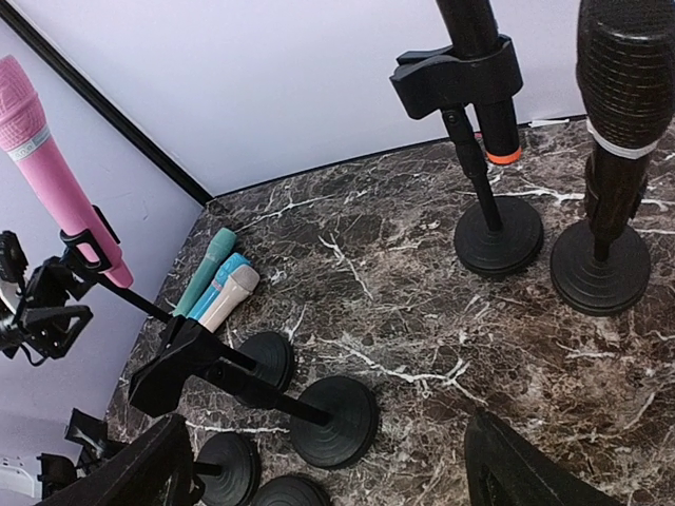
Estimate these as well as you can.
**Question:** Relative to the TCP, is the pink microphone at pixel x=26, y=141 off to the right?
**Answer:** no

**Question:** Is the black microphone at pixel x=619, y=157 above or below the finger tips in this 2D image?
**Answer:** In the 2D image, the black microphone at pixel x=619, y=157 is above the finger tips.

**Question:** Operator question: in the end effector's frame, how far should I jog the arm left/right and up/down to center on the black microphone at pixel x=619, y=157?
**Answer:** Go 13.0 cm to the right and 7.4 cm up.

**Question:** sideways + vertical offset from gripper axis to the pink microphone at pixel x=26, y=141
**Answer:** Aligning the claw with the pink microphone at pixel x=26, y=141 in the tool frame takes 21.4 cm to the left and 7.9 cm up.

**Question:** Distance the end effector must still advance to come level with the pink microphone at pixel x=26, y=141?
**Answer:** Still 13.9 cm.

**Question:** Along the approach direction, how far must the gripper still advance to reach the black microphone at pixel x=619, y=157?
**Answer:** 6.7 cm from the fingertips.

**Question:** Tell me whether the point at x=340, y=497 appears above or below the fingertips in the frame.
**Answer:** In the frame, the point at x=340, y=497 is below the fingertips.

